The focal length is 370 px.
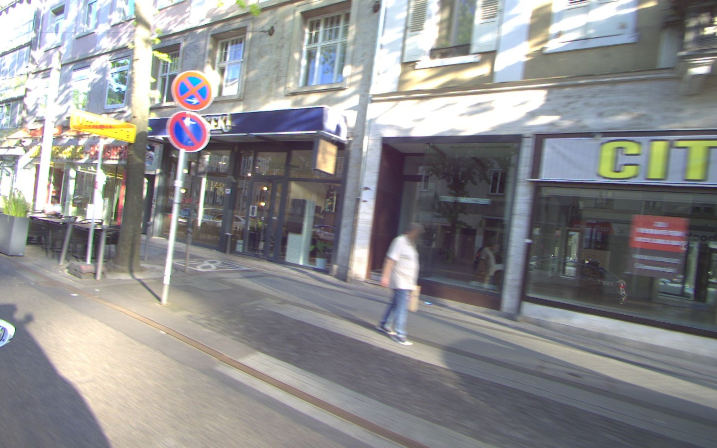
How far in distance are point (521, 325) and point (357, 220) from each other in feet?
14.2

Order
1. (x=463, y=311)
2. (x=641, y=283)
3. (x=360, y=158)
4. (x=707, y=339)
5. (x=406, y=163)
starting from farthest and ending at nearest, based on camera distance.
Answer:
(x=641, y=283) → (x=406, y=163) → (x=360, y=158) → (x=463, y=311) → (x=707, y=339)

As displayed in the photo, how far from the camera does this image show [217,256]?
11.5 m

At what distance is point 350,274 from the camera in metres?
9.15

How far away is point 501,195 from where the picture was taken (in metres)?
15.9

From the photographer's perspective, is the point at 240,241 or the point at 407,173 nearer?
the point at 407,173

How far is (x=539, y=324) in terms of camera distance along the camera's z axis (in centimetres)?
693

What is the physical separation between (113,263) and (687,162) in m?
10.6

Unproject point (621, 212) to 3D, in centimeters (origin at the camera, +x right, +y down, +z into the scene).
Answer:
(818, -64, 1151)

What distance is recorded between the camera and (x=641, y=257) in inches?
245

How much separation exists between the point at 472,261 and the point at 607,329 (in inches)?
136

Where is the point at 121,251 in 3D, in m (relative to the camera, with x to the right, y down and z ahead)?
(-4.90, 0.34, 7.57)

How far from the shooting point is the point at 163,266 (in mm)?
8721

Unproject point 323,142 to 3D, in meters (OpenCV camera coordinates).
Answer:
(-0.86, -2.06, 8.66)

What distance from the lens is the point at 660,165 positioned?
604 centimetres

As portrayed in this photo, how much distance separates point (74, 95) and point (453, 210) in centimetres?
1949

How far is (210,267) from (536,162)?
776cm

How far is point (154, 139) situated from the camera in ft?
39.5

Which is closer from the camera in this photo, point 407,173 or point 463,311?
point 463,311

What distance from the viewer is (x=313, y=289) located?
8116 mm

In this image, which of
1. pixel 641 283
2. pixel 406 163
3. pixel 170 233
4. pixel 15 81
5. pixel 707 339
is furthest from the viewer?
pixel 15 81

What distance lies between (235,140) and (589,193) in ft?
31.4

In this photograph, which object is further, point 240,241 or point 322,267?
point 240,241
